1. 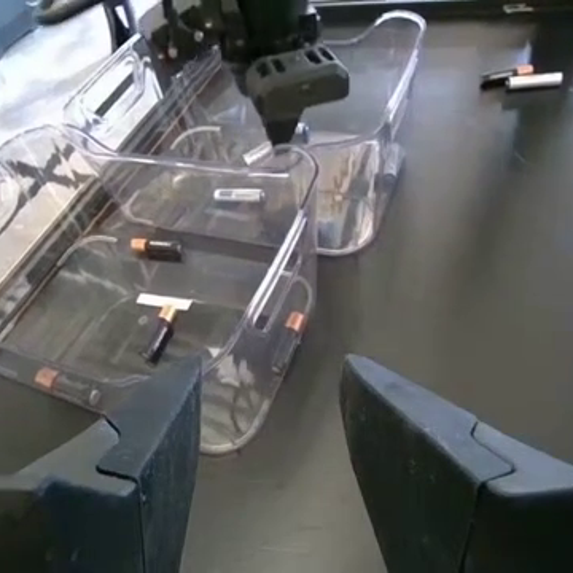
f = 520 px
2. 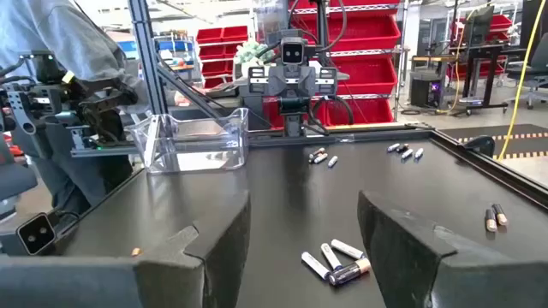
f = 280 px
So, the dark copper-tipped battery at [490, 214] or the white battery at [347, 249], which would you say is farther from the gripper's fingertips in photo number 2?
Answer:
dark copper-tipped battery
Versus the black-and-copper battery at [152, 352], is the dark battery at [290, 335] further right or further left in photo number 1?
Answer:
right
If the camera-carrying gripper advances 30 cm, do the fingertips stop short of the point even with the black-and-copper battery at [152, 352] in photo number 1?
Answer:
no
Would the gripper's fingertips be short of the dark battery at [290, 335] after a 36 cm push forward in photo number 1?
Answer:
no
